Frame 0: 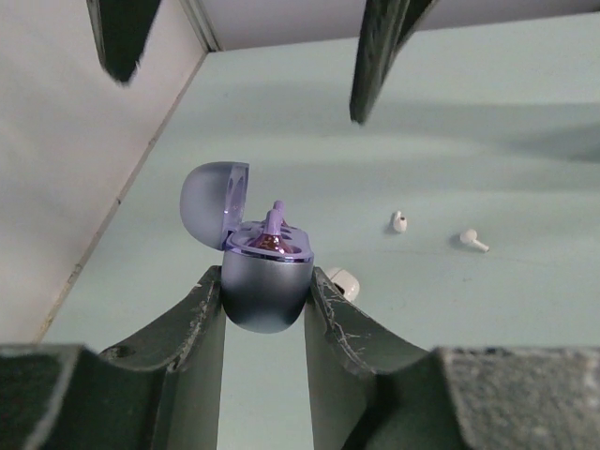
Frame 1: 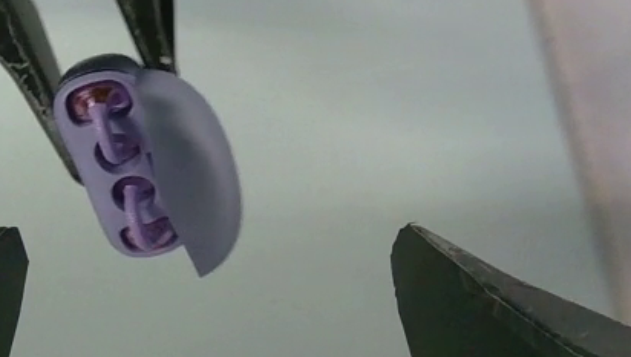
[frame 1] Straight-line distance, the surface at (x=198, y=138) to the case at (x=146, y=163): 20 mm.
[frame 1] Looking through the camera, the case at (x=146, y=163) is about 173 mm away.
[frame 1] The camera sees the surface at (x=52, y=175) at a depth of 483 mm.
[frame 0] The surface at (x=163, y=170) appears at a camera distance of 662 mm.
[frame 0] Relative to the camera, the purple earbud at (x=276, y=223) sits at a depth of 124 mm.
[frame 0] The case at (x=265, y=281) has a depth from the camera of 113 mm.
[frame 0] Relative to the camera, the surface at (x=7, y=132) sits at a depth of 489 mm.
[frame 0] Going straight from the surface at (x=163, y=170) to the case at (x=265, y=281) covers 601 mm.
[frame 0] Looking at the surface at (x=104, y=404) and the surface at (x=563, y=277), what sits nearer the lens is the surface at (x=104, y=404).
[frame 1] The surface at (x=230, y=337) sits 485 mm from the camera.
